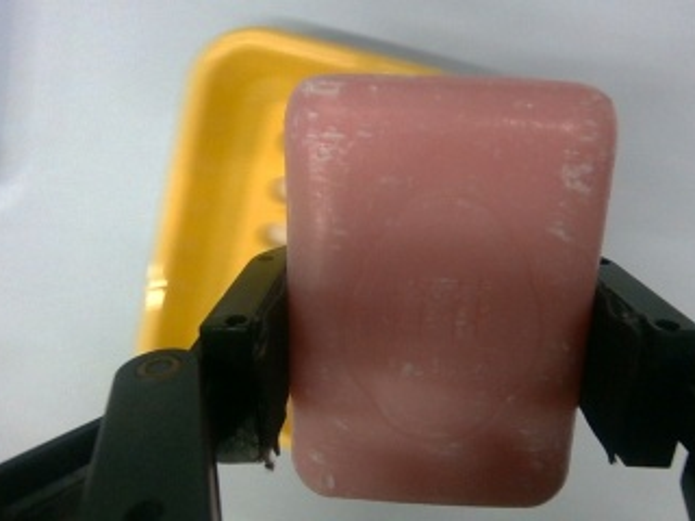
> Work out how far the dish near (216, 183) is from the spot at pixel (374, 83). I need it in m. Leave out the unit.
0.116
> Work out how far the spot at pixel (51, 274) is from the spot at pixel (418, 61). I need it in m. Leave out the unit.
0.177
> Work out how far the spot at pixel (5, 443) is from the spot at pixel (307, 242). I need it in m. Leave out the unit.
0.237
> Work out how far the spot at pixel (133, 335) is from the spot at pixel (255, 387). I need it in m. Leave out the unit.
0.161
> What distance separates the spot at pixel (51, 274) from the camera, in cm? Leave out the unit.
21.1
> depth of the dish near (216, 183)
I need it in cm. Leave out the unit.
16.9
